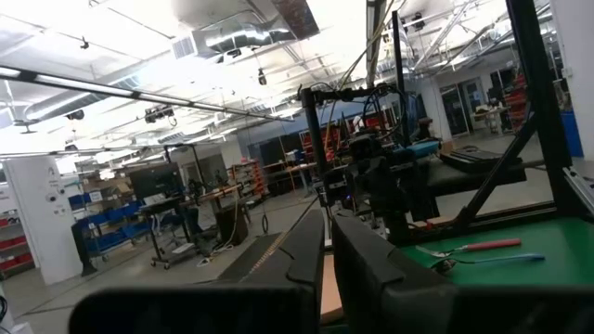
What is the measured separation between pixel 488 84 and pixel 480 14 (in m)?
1.071

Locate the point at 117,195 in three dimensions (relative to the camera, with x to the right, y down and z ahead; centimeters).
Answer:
(-289.3, 40.1, 473.5)

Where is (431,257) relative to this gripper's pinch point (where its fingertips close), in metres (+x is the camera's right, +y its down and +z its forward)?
(0.237, 0.145, 0.452)

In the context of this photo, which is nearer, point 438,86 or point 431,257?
point 431,257

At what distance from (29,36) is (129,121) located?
2.077 metres

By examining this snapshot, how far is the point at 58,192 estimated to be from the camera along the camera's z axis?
4.326 m

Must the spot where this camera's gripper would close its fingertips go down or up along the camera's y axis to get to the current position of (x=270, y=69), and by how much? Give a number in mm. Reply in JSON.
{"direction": "up", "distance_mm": 1721}

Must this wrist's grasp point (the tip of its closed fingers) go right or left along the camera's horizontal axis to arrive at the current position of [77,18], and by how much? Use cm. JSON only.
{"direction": "left", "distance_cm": 223.0}

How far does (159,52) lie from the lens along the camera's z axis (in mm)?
4013

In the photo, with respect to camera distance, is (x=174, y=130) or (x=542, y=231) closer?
(x=542, y=231)

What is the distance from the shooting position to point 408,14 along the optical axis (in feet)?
14.765

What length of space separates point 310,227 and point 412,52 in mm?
5130

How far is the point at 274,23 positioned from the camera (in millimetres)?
3751

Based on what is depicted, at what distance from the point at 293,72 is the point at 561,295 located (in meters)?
5.362

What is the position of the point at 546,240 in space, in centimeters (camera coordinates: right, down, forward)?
(41.6, 12.0, 50.2)

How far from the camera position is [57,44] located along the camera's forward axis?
10.644 ft

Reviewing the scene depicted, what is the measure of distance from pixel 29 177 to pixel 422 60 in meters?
5.884

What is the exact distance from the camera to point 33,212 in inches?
159.05

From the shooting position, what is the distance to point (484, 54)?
177.63 inches

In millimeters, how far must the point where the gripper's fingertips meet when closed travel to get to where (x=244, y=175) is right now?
4953

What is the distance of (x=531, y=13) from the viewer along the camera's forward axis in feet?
1.802

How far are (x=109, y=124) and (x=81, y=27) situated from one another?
7.149ft

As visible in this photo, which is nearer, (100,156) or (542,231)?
(542,231)

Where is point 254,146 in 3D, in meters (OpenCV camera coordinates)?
(-0.765, -0.407, 5.128)

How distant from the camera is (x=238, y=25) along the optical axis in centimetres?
369.0
